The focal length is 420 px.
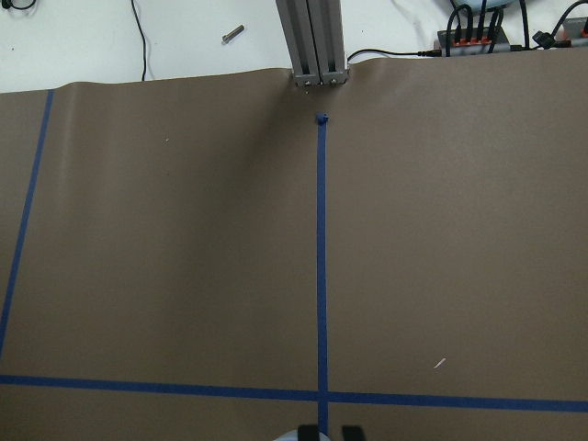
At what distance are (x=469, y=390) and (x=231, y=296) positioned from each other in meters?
0.27

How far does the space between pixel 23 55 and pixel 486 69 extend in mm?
796

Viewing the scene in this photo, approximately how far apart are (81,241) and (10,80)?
440 millimetres

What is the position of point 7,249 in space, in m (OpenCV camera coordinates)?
(-0.377, 0.040, 0.556)

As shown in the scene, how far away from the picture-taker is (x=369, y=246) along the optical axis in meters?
0.48

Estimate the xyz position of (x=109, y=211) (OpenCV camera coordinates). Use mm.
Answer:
(-238, -9, 546)

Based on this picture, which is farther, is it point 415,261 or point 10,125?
point 10,125

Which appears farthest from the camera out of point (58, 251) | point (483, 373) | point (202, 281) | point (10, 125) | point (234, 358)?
point (10, 125)

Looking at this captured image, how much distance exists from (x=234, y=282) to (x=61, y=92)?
39.4 cm

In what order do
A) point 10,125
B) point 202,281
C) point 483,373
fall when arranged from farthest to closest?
point 10,125 > point 202,281 > point 483,373

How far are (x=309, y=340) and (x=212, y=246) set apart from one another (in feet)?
0.52

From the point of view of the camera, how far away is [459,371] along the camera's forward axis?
42.7 cm

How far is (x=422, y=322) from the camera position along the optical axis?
1.463 feet

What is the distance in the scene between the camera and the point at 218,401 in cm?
45.7

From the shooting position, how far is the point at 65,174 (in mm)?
574

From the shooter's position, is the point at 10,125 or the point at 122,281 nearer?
the point at 122,281

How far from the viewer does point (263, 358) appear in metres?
0.46

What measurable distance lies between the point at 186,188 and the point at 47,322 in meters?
0.23

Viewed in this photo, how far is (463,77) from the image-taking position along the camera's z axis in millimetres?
517

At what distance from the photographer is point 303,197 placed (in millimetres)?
507

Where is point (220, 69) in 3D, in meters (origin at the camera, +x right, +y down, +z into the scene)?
(-0.125, -0.248, 0.705)

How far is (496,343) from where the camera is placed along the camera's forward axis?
42.9 centimetres
